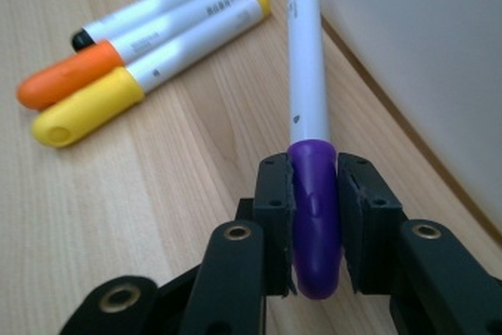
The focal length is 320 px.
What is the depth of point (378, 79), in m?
0.160
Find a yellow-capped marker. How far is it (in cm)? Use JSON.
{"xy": [65, 123], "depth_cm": 13.5}
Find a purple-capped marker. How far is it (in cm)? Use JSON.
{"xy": [316, 242], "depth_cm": 8.8}
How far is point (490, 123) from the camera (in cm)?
11.3
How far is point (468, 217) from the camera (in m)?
0.136
